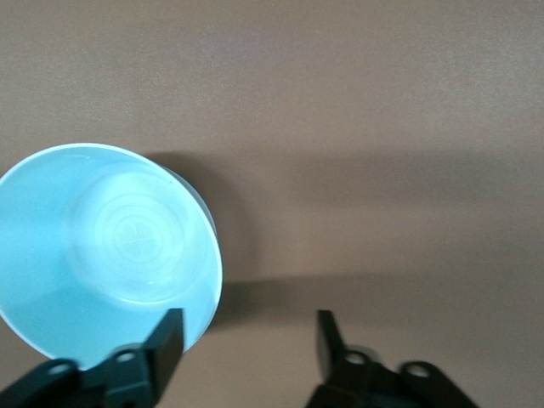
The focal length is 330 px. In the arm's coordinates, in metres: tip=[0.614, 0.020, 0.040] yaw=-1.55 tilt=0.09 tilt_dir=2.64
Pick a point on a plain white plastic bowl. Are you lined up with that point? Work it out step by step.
Plain white plastic bowl: pixel (108, 238)
Where the gripper would land: (259, 287)
Error right in the image ≈ -0.087 m
Error up in the image ≈ 0.035 m
Image right, in the arm's axes = (cos(yaw), sin(yaw)) = (cos(-1.55), sin(-1.55)) = (0.021, -1.000)
Image up, in the arm's axes = (-sin(yaw), cos(yaw)) = (1.000, 0.021)
Move = error right * image right + error up * image up = -0.087 * (0.021, -1.000) + 0.035 * (1.000, 0.021) = (0.033, 0.088) m
New position = tip + move = (0.614, 0.020) + (0.033, 0.088) = (0.647, 0.108) m
Distance to move = sqrt(0.033^2 + 0.088^2) = 0.094 m
Lined up (within 0.02 m)? 0.094 >= 0.02, so no
